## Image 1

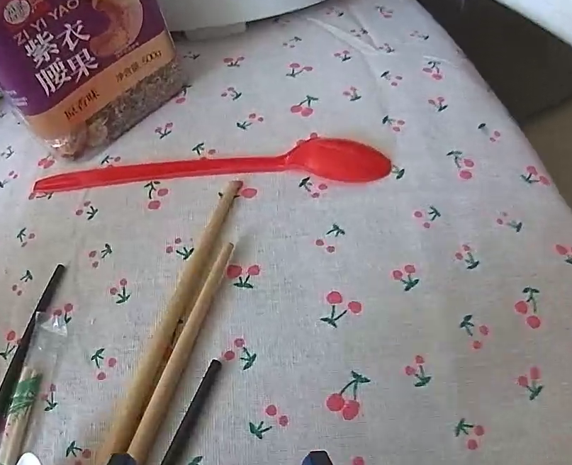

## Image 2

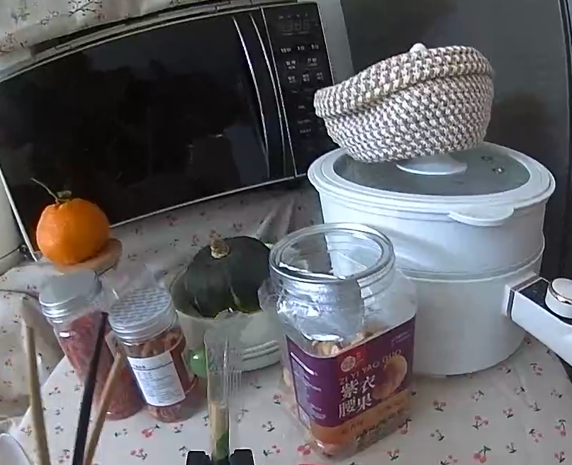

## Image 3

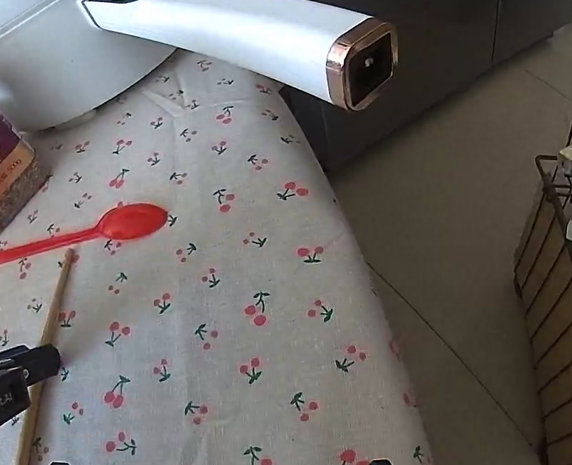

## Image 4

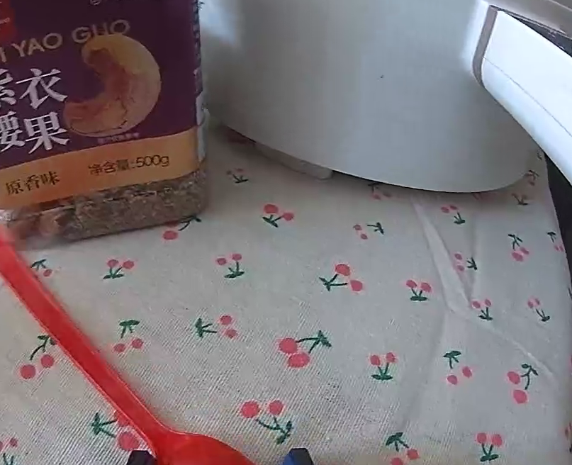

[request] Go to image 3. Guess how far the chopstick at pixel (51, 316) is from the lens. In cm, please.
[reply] roughly 23.6 centimetres
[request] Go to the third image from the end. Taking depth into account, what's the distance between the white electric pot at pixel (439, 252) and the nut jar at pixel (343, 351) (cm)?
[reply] roughly 11.2 centimetres
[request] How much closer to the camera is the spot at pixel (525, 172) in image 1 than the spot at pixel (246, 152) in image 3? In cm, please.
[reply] 7.9 centimetres
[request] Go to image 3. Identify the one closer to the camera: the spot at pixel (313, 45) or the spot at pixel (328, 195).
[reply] the spot at pixel (313, 45)
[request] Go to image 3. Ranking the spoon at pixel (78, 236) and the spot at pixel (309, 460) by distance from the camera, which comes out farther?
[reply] the spoon at pixel (78, 236)
